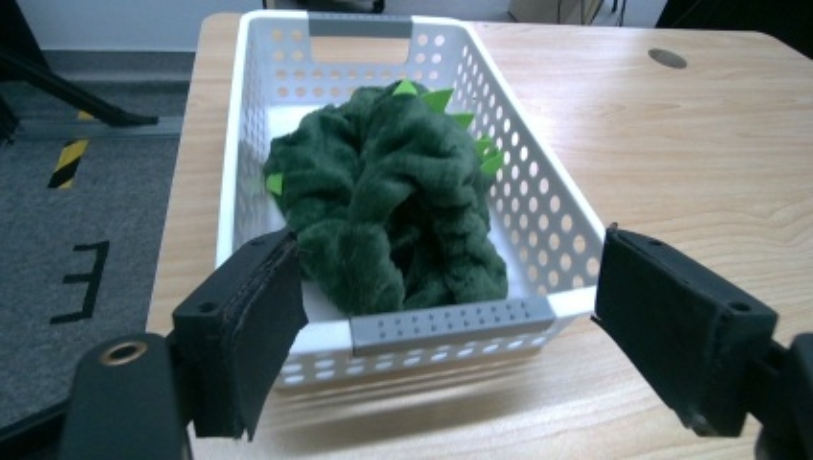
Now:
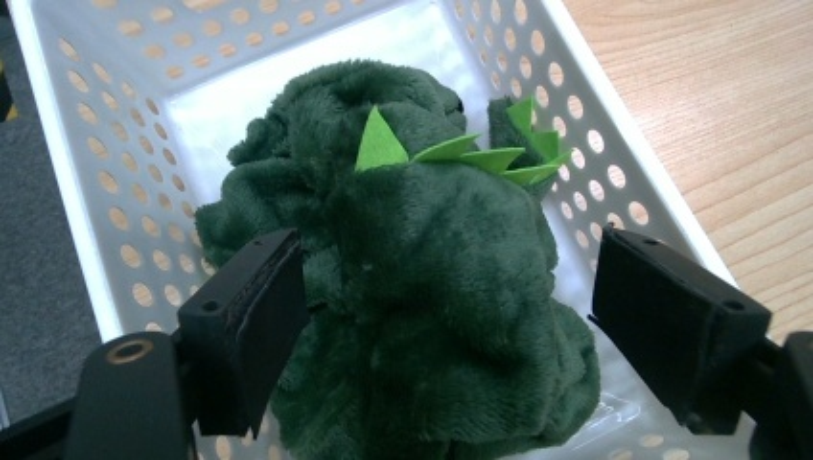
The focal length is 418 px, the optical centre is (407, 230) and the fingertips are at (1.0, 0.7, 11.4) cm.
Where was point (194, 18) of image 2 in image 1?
[310, 63]
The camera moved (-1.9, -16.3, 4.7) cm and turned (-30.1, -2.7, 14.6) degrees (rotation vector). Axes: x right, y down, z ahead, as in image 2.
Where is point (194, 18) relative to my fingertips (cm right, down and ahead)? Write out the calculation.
In image 1: (310, 63)
Lens distortion: small
Corrected for the turn = (310, 63) rotated by (30.1, 2.7, -14.6) degrees = (199, -241)
Parallax in y = -241 - 18 = -259 px
Pixels from centre = -241 - 230 = -471 px
Depth = (focal length * move down - pixels from centre * move ahead) / parallax = (418 * (-16.3) - (-471) * 4.7) / (-259) = (-6813.4 - (-2213.7)) / (-259) = -4599.7 / (-259) = 17.8 cm
Right of the camera: about -9.2 cm
Down from the camera: about -9.2 cm
From the fingertips = (right, down, depth) - fingertips = (-9.2, -9.2, 17.8) - (1.0, 0.7, 11.4) = (-10.2, -9.9, 6.4) cm
Between the fingers? no
